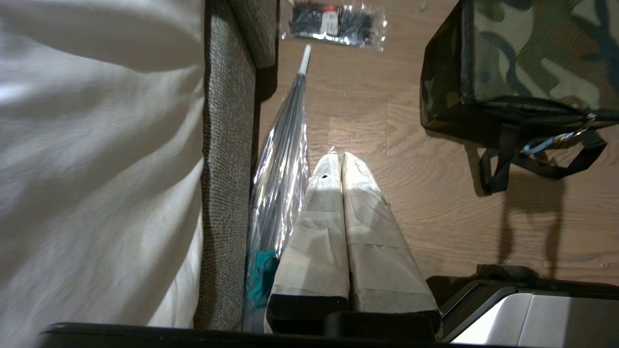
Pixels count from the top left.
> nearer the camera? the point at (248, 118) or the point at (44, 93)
The point at (44, 93), I think.
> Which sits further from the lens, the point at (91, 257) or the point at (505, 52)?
Looks like the point at (505, 52).
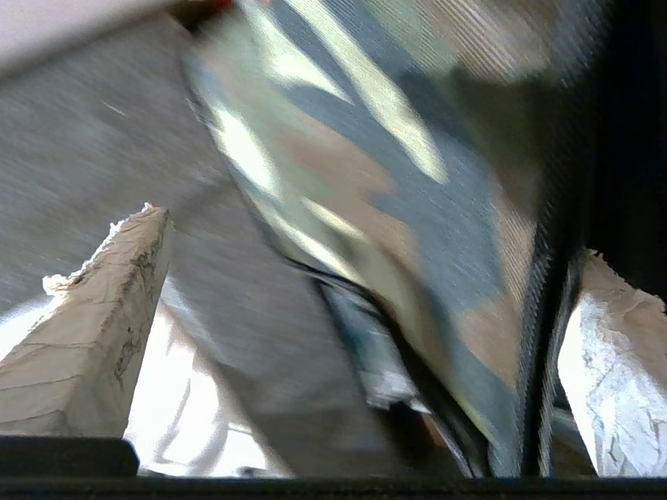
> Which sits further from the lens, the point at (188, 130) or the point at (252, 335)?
Looks like the point at (252, 335).
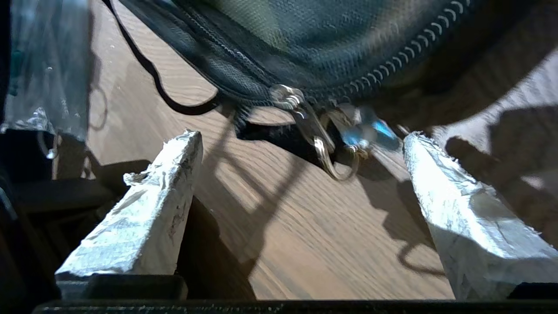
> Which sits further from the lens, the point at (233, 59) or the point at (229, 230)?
Looks like the point at (229, 230).
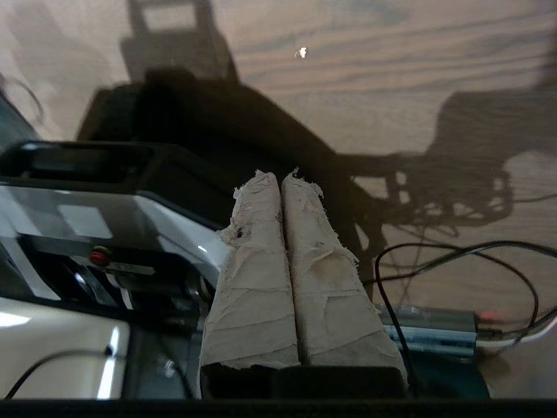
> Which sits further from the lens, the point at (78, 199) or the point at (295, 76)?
Looks like the point at (295, 76).
